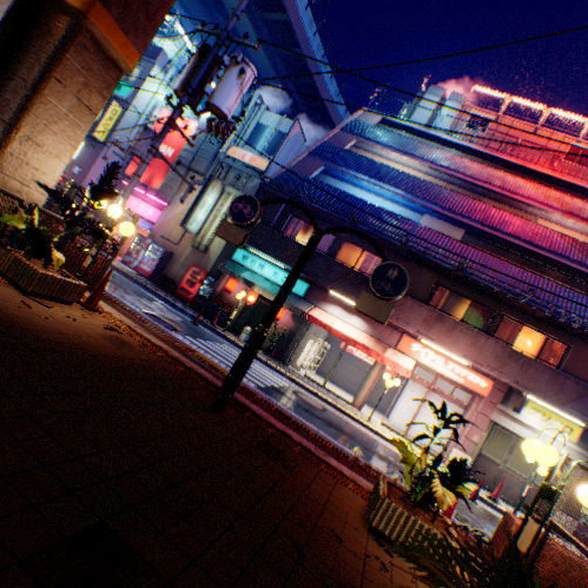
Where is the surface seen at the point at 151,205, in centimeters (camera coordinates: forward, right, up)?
(2449, -923, 567)

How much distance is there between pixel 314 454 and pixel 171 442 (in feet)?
9.84

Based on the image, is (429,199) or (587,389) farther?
(429,199)

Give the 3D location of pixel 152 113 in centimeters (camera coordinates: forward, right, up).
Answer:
(2494, -926, 1174)

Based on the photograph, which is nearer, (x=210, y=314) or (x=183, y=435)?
(x=183, y=435)

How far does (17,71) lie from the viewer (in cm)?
669

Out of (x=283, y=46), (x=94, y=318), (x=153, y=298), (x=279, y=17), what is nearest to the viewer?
(x=94, y=318)

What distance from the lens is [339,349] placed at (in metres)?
23.6

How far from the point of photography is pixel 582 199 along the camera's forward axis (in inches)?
870

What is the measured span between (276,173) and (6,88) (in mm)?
13771

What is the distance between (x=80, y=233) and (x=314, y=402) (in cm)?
994

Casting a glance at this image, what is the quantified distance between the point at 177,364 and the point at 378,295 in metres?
3.85

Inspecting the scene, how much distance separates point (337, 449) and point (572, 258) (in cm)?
1529

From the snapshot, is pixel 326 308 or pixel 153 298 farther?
pixel 326 308

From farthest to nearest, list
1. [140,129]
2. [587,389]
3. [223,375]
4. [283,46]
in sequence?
[283,46] > [140,129] > [587,389] > [223,375]

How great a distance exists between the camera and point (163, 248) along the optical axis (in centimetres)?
2197

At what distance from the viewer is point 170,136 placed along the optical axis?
24.5 meters

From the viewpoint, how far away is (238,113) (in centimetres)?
2337

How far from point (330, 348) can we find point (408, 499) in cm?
1864

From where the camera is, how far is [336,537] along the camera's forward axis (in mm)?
3859

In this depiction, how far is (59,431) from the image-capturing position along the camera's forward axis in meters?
3.00

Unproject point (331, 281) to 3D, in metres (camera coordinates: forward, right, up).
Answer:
(17.09, 1.69, 0.56)

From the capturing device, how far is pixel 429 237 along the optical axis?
17249mm
